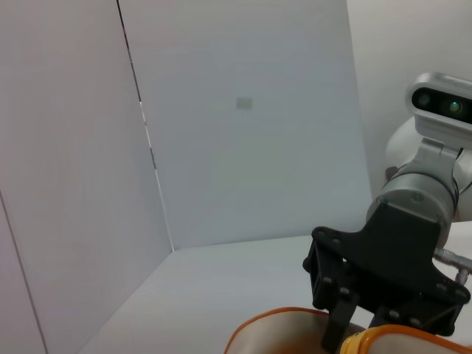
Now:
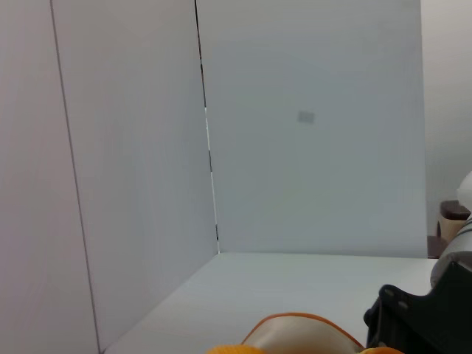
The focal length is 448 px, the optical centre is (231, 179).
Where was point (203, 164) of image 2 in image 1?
[145, 163]
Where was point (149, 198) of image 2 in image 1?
[91, 206]
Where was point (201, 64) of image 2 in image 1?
[131, 62]
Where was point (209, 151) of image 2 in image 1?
[150, 148]
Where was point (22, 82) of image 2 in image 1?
out of view
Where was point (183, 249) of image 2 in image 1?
[134, 254]
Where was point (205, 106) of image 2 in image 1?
[140, 100]
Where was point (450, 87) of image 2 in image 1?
[381, 59]
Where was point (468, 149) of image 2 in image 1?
[404, 117]
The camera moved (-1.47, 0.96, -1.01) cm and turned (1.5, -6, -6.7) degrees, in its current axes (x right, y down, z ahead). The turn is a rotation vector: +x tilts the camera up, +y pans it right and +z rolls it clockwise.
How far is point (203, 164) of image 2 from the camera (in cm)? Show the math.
Match in image 1: (145, 163)
Lens distortion: small
Without the rotation = (145, 163) rotated by (-1.5, 6, 6.7) degrees = (195, 168)
Disparity in x = 195 - 203 = -8 px, too small to triangulate
Estimated depth ~ 92.1 cm
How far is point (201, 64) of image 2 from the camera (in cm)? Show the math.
Match in image 1: (131, 62)
Lens distortion: small
Without the rotation = (131, 62) rotated by (-1.5, 6, 6.7) degrees = (193, 68)
Disparity in x = 193 - 201 = -8 px, too small to triangulate
Estimated depth ~ 92.5 cm
